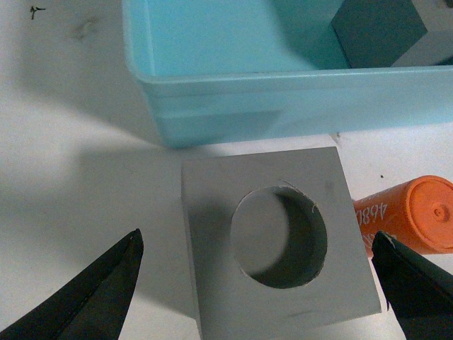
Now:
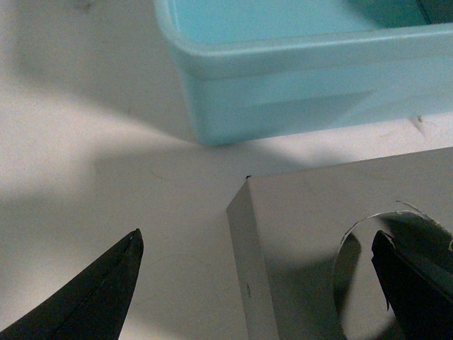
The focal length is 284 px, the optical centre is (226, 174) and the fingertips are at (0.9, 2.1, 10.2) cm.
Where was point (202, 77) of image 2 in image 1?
[156, 96]
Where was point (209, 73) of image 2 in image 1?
[158, 93]
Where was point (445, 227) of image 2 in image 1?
[309, 197]
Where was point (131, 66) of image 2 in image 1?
[113, 84]
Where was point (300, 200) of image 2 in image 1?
[214, 176]
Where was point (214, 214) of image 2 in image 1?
[170, 199]
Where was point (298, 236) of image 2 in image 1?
[211, 197]
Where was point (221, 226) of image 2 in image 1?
[176, 208]
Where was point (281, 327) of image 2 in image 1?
[194, 254]
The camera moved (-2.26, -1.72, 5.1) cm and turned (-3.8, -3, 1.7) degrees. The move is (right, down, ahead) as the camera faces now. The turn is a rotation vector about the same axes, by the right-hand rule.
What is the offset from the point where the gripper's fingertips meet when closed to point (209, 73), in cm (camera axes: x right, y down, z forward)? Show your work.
In image 1: (158, 93)
Lens distortion: small
Without the rotation = (158, 93) rotated by (3.8, 3, -1.7) degrees = (170, 75)
Shift in x = 170 - 209 = -39 px
Pixels from centre = 170 - 226 = -56 px
Depth = (focal length · move right - pixels from centre · move ahead) / shift = (284 · (-2.26) - (-56) · 5.1) / (-39) = (-641.84 - (-285.6)) / (-39) = -356.24 / (-39) = 9.1 cm
Right of the camera = (x - centre x) · depth / focal length = (209 - 226) · 9.1 / 284 = -0.5 cm
Down from the camera = (y - centre y) · depth / focal length = (73 - 174) · 9.1 / 284 = -3.2 cm
From the fingertips = (right, down, depth) - fingertips = (-0.5, -3.2, 9.1) - (0.9, 2.1, 10.2) = (-1.4, -5.3, -1.1) cm
Between the fingers? no
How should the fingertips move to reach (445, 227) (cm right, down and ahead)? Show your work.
In image 1: (309, 197)
Lens distortion: small
Without the rotation = (309, 197) rotated by (3.8, 3, -1.7) degrees = (326, 176)
Shift in x = 326 - 445 = -119 px
Pixels from centre = 326 - 226 = 100 px
Depth = (focal length · move right - pixels from centre · move ahead) / shift = (284 · (-2.26) - 100 · 5.1) / (-119) = (-641.84 - 510) / (-119) = -1151.84 / (-119) = 9.7 cm
Right of the camera ≈ 7.6 cm
Down from the camera ≈ 1.8 cm
From the fingertips = (right, down, depth) - fingertips = (7.6, 1.8, 9.7) - (0.9, 2.1, 10.2) = (6.7, -0.3, -0.5) cm
Between the fingers? no
